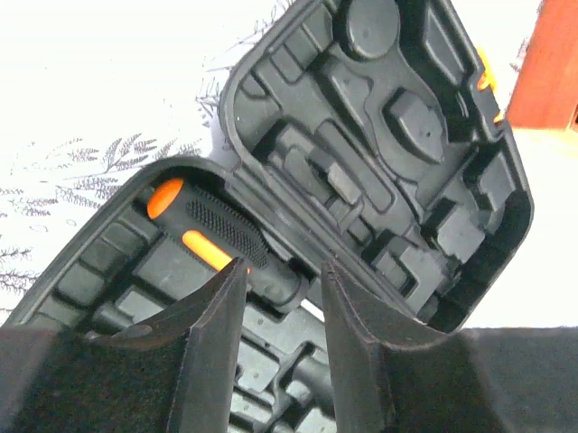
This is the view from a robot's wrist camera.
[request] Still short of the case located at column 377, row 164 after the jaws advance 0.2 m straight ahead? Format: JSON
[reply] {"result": false}
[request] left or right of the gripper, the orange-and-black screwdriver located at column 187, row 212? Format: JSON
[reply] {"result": "left"}
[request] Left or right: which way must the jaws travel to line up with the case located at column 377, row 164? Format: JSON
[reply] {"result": "right"}
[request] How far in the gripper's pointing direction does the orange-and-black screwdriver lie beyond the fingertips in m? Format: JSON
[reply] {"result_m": 0.03}
